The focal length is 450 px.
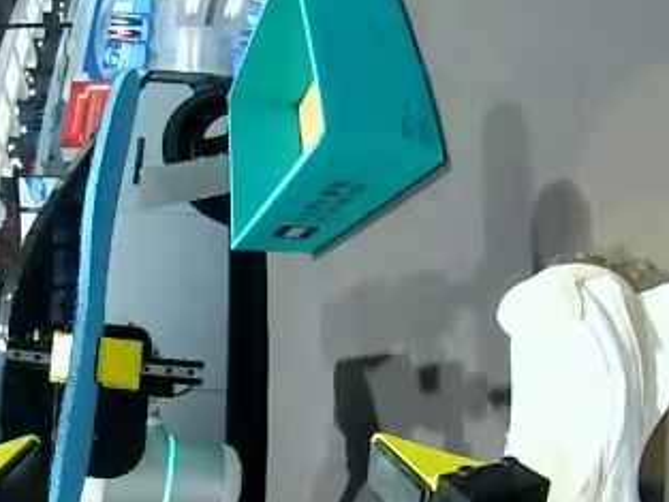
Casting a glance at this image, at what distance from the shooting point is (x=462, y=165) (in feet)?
1.42

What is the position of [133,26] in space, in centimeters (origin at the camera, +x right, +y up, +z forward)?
(-298.4, 372.8, 618.3)

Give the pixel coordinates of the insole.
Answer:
[84,370]

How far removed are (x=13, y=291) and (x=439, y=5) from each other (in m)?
2.61

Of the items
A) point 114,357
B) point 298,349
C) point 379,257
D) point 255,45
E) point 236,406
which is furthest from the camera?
point 236,406

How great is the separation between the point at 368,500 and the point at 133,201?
2.40 metres

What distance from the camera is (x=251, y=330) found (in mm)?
2665

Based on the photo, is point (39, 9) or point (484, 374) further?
point (39, 9)

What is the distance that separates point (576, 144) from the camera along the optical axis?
1.001 feet

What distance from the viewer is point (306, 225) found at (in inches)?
24.12

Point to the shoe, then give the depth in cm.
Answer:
(582,387), 20.3 cm

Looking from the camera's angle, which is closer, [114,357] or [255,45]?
[114,357]

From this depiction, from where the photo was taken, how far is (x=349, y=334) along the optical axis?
0.63 metres

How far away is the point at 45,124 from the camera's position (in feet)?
18.89

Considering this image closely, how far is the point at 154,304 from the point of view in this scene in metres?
2.41

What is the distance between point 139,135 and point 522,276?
2760 millimetres

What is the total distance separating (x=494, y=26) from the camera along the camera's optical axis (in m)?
0.37

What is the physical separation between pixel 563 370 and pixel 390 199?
356 mm

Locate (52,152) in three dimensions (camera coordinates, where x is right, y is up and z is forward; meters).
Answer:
(-4.133, 1.584, 5.761)
